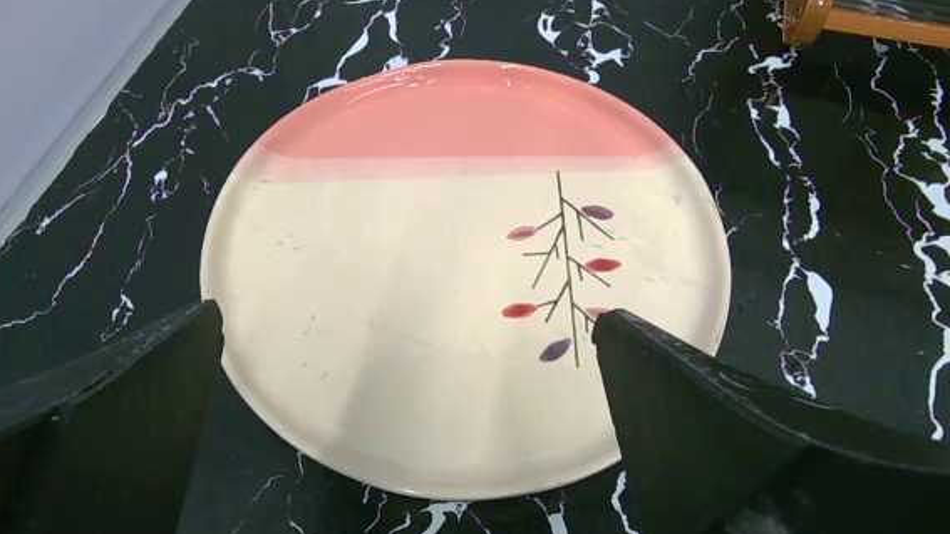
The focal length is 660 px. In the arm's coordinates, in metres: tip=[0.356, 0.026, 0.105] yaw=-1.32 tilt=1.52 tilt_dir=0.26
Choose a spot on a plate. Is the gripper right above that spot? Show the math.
Plate: at (463, 270)
Spot straight below the gripper: (427, 458)
Offset right in the image ~ 0.015 m
Offset up in the image ~ 0.074 m
Image right, in the arm's axes = (cos(yaw), sin(yaw)) = (cos(-1.32), sin(-1.32)) = (0.248, -0.969)
Image up, in the arm's axes = (-sin(yaw), cos(yaw)) = (0.969, 0.248)
Move = offset right * image right + offset up * image up = 0.015 * (0.248, -0.969) + 0.074 * (0.969, 0.248) = (0.075, 0.004) m
Target = tip + move = (0.356, 0.026) + (0.075, 0.004) = (0.431, 0.030) m
Distance to move = sqrt(0.075**2 + 0.004**2) = 0.075 m
Lined up (within 0.02 m)? 0.075 >= 0.02, so no
